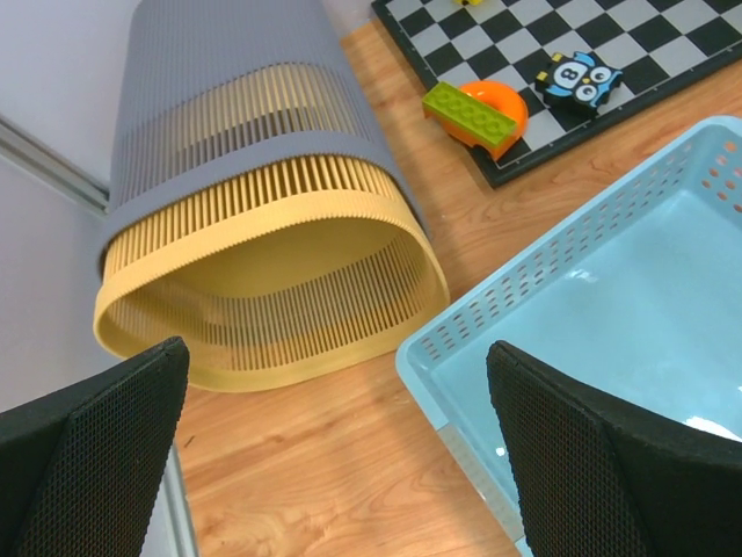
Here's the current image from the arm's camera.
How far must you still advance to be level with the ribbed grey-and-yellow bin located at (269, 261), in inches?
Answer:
approximately 11.3 inches
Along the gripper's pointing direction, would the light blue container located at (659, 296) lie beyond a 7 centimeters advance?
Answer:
yep
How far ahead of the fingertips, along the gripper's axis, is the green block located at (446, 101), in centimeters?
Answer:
approximately 38.7 centimeters
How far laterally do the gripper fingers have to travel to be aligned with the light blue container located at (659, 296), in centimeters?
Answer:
right: 25.9 centimeters
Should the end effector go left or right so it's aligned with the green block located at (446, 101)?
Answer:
right
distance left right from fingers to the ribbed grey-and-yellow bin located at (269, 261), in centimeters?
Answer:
left: 7.9 centimeters
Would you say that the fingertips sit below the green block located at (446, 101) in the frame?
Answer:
yep
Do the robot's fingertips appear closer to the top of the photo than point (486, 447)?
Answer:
yep
